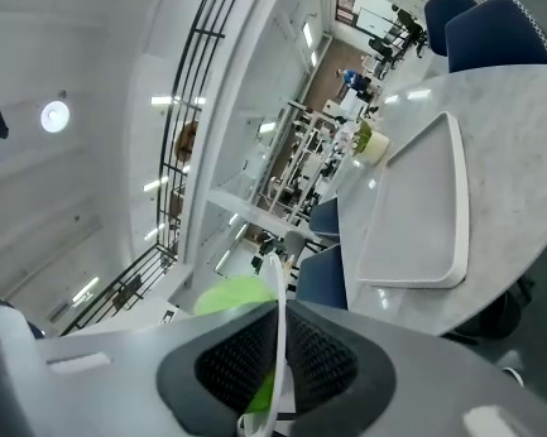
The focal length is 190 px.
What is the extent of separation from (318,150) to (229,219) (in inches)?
136.23

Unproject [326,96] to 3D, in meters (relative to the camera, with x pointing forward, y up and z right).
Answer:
(5.636, 4.150, 1.777)

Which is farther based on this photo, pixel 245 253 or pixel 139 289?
pixel 245 253

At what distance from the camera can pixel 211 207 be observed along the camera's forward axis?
4307mm

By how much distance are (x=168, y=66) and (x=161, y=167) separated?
222.4cm

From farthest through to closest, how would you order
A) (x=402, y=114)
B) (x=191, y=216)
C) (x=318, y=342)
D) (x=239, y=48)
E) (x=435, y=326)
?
(x=191, y=216)
(x=239, y=48)
(x=402, y=114)
(x=435, y=326)
(x=318, y=342)

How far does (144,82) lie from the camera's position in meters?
3.10

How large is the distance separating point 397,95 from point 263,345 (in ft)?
3.67

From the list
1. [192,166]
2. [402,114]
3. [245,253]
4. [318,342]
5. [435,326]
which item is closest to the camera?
[318,342]

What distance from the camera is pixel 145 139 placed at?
388.6 cm

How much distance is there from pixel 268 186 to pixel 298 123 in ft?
4.54

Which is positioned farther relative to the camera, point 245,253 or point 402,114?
point 245,253

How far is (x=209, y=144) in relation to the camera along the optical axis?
3179 millimetres

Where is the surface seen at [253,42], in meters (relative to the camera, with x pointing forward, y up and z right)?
(2.192, 2.601, -0.334)

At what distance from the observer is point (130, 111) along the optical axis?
322.8 centimetres

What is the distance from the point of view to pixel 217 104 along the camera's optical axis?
2781 millimetres

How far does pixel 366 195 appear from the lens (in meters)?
0.67

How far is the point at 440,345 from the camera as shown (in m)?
0.05

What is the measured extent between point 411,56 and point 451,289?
5.66 meters

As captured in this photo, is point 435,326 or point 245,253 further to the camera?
point 245,253

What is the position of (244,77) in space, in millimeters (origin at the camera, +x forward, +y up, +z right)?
(2594, 2233, -487)

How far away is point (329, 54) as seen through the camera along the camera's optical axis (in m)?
4.96

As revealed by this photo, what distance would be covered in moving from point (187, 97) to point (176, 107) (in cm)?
32.9
